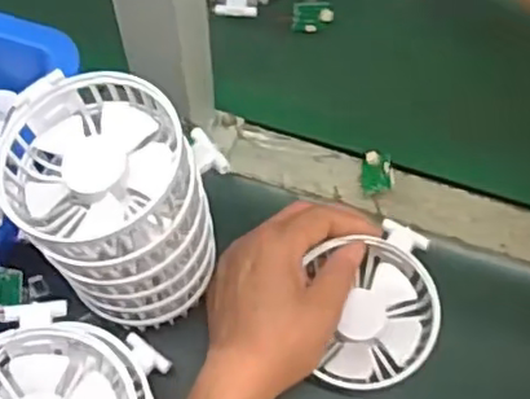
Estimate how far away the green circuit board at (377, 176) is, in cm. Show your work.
Edges: (372, 149), (372, 196)
True size ≈ 3.1 cm
Size in the image = 196 - 149 = 47 px
Focal length ≈ 740 px
Depth = focal length · true size / size in the image = 740 · 3.1 / 47 = 48.8 cm
